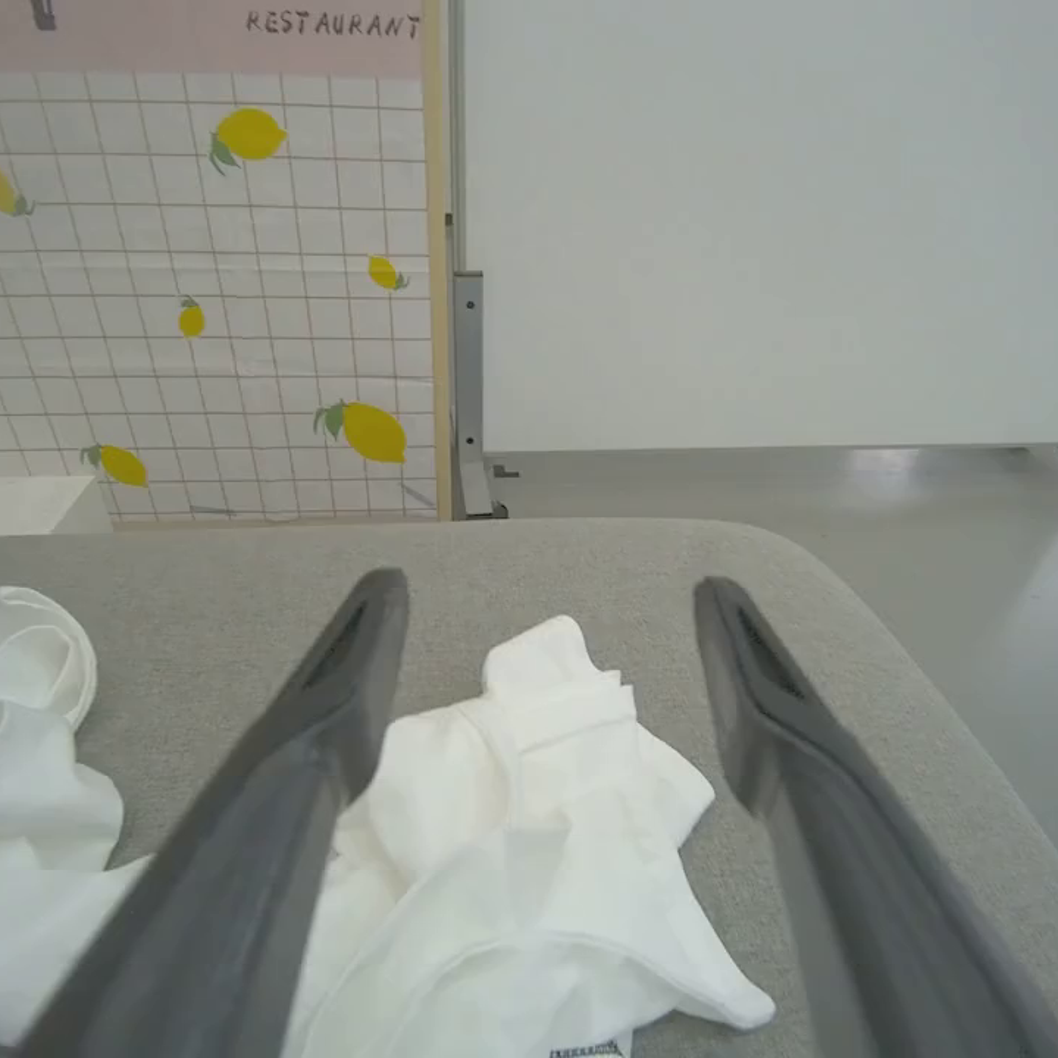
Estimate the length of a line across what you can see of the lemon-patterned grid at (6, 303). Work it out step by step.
Physical size ~ 48.4 cm
Edges: (3, 74), (9, 474)
Apparent size = sqrt((9 - 3)**2 + (474 - 74)**2) = 400 px
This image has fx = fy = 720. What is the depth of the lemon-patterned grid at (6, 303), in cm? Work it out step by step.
Distance = focal length * physical size / apparent size = 720 * 48.4 / 400 = 87.1 cm
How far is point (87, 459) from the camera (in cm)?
95.9
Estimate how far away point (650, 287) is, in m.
1.066
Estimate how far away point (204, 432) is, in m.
0.951
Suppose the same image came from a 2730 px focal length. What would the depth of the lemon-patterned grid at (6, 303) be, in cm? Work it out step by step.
Distance = focal length * physical size / apparent size = 2730 * 48.4 / 400 = 330.3 cm
